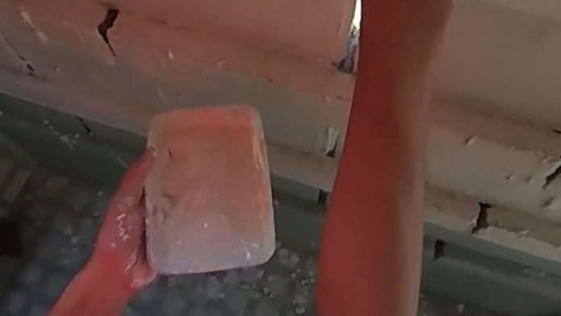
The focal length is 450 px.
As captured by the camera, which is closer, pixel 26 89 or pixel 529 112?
pixel 529 112

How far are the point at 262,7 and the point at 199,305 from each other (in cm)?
118.6

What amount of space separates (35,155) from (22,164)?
46mm

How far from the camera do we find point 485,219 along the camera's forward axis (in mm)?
780

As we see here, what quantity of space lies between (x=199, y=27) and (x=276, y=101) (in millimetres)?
145

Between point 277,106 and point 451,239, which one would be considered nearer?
point 277,106

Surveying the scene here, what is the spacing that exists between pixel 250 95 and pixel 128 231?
11.28 inches

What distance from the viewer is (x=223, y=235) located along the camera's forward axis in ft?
1.405

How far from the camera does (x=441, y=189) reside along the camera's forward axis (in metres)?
0.786

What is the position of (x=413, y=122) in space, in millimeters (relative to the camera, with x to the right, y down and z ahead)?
(84, -23, 283)

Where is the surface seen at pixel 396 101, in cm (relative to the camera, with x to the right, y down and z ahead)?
(7.3, -3.5, 28.0)

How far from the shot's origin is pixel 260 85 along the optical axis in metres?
0.593

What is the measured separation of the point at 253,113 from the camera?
18.33 inches

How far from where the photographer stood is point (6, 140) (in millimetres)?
1458

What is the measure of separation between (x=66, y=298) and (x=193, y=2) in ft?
1.134

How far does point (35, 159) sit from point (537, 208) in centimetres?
152.0

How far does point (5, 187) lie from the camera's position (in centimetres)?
151.2

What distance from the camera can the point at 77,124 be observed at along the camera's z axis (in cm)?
113.9

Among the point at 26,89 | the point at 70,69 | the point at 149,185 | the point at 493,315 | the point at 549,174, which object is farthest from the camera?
the point at 493,315

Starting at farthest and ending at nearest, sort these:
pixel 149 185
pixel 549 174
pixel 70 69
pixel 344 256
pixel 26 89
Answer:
pixel 26 89 → pixel 70 69 → pixel 549 174 → pixel 149 185 → pixel 344 256

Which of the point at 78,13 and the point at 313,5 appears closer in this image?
the point at 313,5

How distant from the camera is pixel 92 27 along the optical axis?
1.995ft

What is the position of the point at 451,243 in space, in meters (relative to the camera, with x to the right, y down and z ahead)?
(0.383, 0.190, 1.006)
